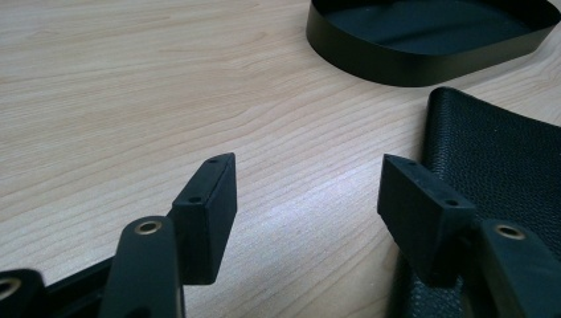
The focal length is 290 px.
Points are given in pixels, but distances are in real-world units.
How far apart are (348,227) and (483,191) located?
0.07 meters

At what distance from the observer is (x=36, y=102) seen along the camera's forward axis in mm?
184

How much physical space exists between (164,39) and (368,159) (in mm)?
200

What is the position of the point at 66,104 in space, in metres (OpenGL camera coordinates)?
(-0.140, 0.036, -0.186)

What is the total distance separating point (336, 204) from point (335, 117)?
0.239 ft

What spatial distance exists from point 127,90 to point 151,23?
10.1 centimetres

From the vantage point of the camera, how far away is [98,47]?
0.23m

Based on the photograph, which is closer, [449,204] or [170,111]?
[449,204]

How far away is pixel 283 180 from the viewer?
0.17m

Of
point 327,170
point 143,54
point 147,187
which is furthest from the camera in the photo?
point 143,54

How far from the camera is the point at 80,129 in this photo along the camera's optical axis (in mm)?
174

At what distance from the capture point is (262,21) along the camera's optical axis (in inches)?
11.32

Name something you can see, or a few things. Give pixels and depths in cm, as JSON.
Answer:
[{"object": "flat black leather wallet", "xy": [496, 159], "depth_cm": 17.0}, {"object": "black oval tray", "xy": [424, 40], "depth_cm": 29.9}]

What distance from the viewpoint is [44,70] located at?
0.20 meters

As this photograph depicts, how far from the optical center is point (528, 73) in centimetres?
27.7

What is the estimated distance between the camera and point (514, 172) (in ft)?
0.54

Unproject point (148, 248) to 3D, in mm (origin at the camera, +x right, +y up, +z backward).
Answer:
(-28, -19, -61)

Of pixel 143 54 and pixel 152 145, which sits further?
pixel 143 54
